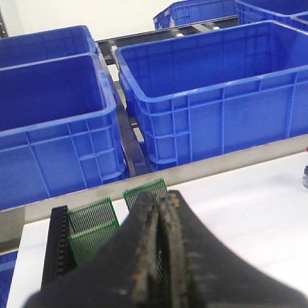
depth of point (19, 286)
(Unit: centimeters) 45.6 cm
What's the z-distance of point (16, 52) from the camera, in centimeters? 101.0 cm
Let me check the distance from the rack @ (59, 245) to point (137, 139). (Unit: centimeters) 35.4 cm
